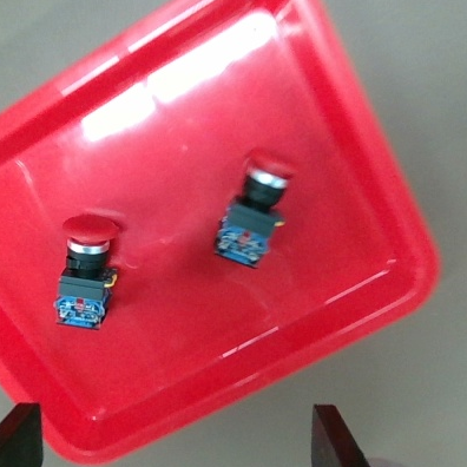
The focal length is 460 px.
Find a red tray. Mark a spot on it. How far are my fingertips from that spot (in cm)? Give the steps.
Where the fingertips would meet: pixel (179, 413), depth: about 16.4 cm
Red tray: pixel (139, 136), depth: about 32.5 cm
Ahead = object depth - fingertip depth = 32.5 - 16.4 = 16.1 cm
Right of the fingertips: about -3.8 cm
Down from the fingertips: about -13.7 cm
Straight-line distance = sqrt(ahead^2 + right^2 + down^2) = sqrt(16.1^2 + (-3.8)^2 + (-13.7)^2) = 21.5 cm
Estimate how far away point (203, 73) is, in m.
0.31
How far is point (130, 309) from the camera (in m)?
0.36
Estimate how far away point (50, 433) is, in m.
0.36
